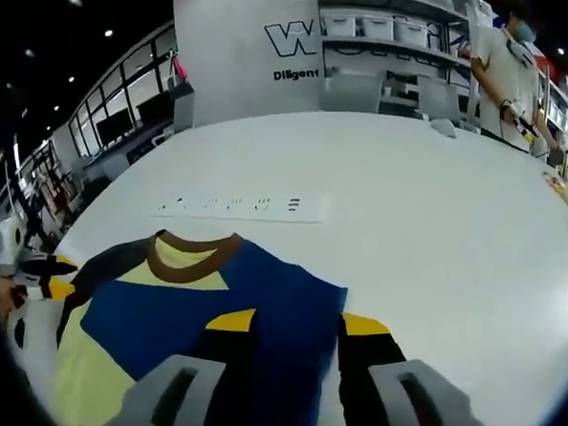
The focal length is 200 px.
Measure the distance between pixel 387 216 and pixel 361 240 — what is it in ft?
0.178

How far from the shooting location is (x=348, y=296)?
154 millimetres

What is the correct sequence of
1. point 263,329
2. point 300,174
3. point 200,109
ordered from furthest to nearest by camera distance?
point 200,109 > point 300,174 > point 263,329

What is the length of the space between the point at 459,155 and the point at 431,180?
218mm

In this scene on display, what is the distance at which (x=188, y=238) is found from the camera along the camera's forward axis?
0.241 metres

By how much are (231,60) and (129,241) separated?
242.3 cm

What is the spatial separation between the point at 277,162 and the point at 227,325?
32.2 centimetres

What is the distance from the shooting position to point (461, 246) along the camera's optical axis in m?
0.163

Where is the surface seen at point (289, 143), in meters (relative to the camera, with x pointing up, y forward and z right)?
(0.160, 0.446, 0.011)

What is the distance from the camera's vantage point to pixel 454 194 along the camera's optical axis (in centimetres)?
23.4

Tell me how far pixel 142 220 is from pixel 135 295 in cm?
17.3

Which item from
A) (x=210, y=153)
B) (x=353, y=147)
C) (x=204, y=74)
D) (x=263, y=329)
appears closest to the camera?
(x=263, y=329)

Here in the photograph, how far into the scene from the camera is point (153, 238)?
0.242 metres

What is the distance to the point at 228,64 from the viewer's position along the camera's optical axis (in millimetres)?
1830

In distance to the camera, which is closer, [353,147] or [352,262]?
[352,262]

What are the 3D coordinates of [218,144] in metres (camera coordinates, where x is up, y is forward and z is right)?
(0.197, 0.536, -0.189)

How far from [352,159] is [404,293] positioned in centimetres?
26.8

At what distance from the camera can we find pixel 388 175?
0.961 feet

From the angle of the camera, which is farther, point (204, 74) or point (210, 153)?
point (204, 74)

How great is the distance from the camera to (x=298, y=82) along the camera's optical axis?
1.963 metres

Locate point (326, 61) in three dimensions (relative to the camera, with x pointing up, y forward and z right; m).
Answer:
(1.683, 1.731, 0.442)

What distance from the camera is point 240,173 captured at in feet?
1.180
